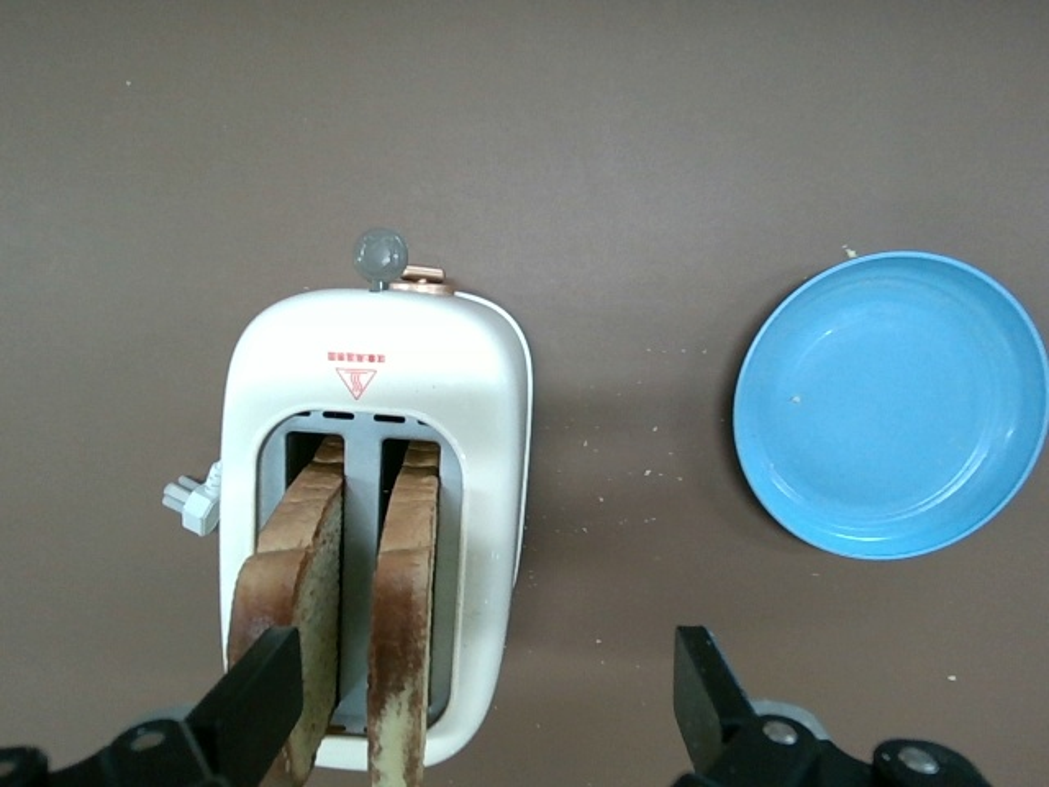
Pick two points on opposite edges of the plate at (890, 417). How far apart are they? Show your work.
Real size ≈ 19.7 cm
Edge pixels: (890, 253), (890, 558)
Size in pixels = 558 - 253 = 305 px
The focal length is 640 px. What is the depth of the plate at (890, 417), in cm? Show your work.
Distance from the camera = focal length * real size / size in pixels = 640 * 19.7 / 305 = 41.3 cm
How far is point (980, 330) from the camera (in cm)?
40.0
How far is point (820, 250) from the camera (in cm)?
41.0
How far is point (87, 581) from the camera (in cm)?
44.9
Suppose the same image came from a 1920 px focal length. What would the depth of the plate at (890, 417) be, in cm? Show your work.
Distance from the camera = focal length * real size / size in pixels = 1920 * 19.7 / 305 = 124.0 cm
